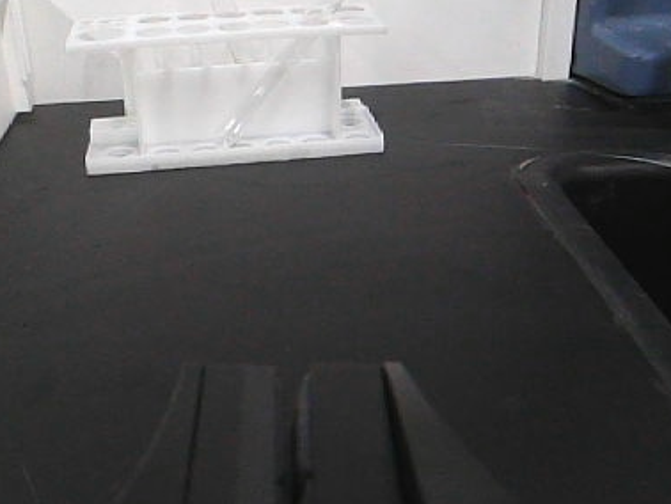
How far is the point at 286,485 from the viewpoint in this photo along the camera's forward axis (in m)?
0.088

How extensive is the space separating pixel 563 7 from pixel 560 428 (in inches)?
19.55

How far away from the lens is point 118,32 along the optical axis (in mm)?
605

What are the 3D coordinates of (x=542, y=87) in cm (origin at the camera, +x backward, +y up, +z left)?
(-77.6, 14.5, -18.1)

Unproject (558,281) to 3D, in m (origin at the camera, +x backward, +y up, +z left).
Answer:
(-0.494, -0.016, -0.122)

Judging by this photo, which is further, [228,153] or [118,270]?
[228,153]

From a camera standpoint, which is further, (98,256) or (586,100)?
(586,100)

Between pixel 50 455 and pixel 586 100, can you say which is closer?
pixel 50 455

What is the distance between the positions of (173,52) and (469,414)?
0.358 metres

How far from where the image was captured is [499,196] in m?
0.589

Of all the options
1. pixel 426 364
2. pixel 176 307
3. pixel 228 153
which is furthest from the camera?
pixel 228 153

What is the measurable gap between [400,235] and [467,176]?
0.099m

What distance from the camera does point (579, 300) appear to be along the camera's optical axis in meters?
0.476

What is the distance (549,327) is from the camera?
45.5cm

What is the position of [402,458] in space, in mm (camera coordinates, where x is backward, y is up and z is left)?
(-94, -21, -7)

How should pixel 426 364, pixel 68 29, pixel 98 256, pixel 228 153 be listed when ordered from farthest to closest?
pixel 68 29 → pixel 228 153 → pixel 98 256 → pixel 426 364

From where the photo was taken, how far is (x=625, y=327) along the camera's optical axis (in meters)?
0.454

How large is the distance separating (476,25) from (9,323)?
504 millimetres

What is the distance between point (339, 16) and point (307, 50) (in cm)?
3.3

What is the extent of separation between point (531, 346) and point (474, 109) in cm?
33.8

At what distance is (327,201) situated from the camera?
586mm

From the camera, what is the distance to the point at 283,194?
597mm

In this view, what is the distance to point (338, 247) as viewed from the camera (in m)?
0.531
